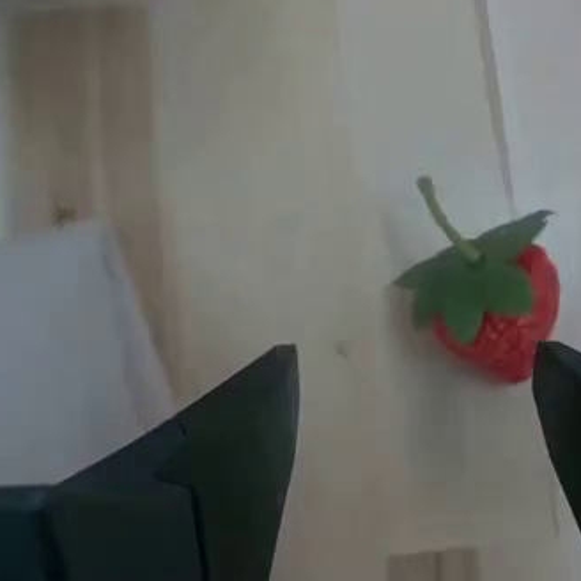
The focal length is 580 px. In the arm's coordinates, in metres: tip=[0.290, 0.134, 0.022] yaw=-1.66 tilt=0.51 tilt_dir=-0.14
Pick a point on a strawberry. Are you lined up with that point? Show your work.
Strawberry: pixel (491, 305)
Where the gripper would land: (400, 361)
Gap right in the image ~ 0.020 m
Gap up in the image ~ 0.014 m
Image right, in the arm's axes = (cos(yaw), sin(yaw)) = (cos(-1.66), sin(-1.66)) = (-0.089, -0.996)
Image up, in the arm's axes = (-sin(yaw), cos(yaw)) = (0.996, -0.089)
Move = gap right * image right + gap up * image up = 0.020 * (-0.089, -0.996) + 0.014 * (0.996, -0.089) = (0.012, -0.021) m
New position = tip + move = (0.290, 0.134) + (0.012, -0.021) = (0.302, 0.113) m
Distance to move = sqrt(0.012**2 + (-0.021)**2) = 0.024 m
Lined up (within 0.02 m)? 0.024 >= 0.02, so no
